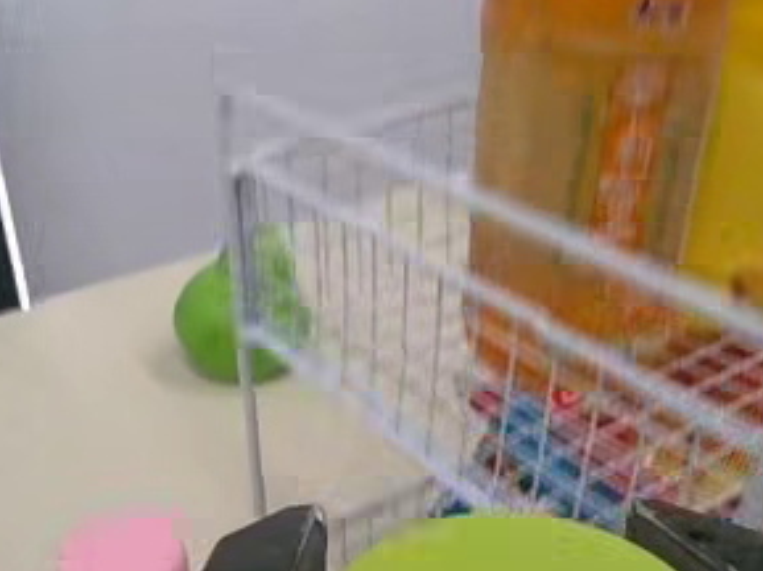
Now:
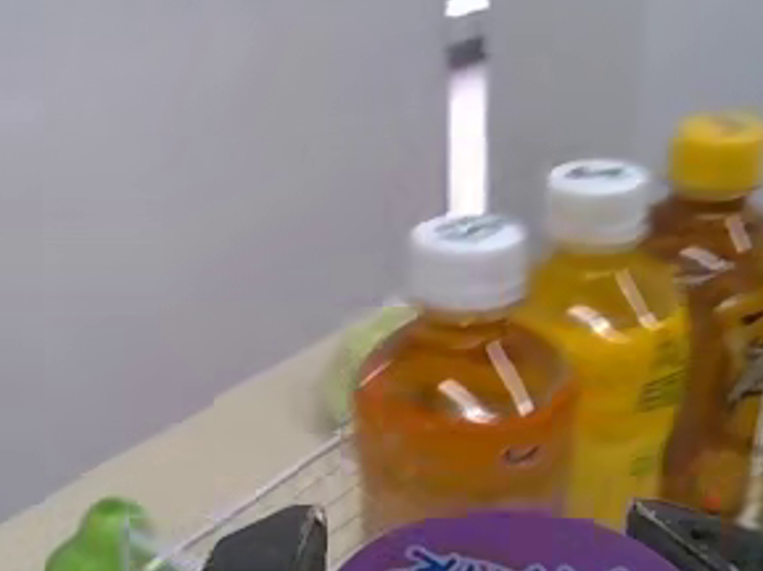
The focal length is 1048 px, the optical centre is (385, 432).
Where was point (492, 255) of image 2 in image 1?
out of view
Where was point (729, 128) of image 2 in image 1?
out of view
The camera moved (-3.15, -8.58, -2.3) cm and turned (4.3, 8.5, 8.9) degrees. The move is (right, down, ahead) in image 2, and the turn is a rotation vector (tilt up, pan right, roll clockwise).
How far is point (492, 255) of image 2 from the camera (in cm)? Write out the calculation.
Match in image 1: out of view, so can't triangulate
Estimated depth ~ 25.2 cm
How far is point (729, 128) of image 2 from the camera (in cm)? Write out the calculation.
Match in image 1: out of view, so can't triangulate
Estimated depth ~ 32.3 cm
